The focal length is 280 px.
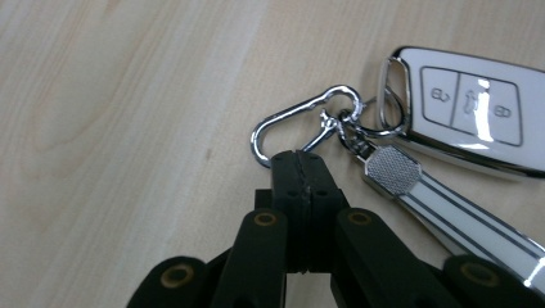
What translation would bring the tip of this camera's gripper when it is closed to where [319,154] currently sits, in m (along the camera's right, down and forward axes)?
(0.010, -0.007, 0.003)

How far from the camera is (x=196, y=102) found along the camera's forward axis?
4.82 inches

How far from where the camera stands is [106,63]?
0.13m

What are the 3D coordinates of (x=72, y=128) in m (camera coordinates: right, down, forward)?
(-0.088, -0.011, 0.122)

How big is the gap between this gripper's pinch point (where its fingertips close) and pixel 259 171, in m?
0.01

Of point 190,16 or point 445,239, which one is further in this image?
point 190,16

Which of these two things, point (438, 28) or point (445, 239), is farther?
point (438, 28)

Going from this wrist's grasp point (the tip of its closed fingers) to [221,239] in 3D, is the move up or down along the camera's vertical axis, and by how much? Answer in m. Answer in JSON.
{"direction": "down", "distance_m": 0.027}

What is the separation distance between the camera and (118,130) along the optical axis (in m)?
0.12

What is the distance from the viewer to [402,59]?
104 millimetres

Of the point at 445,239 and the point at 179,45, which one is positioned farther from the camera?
the point at 179,45

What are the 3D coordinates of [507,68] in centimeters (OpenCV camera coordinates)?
(8.7, -3.2, 10.3)

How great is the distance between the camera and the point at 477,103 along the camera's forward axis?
101 mm

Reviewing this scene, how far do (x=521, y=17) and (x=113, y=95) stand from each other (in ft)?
0.60

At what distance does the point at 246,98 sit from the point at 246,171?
32 millimetres

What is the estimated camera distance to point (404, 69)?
104 millimetres

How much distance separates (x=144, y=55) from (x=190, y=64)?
22 mm

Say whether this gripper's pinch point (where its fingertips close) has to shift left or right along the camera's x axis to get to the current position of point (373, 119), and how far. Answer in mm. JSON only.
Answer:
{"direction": "right", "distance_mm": 32}

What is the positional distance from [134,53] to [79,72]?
2.7 cm

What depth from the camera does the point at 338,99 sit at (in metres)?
0.12

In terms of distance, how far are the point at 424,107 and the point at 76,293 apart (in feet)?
0.50

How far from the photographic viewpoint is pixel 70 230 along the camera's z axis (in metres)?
0.12

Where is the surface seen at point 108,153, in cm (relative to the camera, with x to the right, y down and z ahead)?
(-7.1, 0.0, 12.0)

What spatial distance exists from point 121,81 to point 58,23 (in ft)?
0.14

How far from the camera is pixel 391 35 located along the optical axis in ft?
0.41
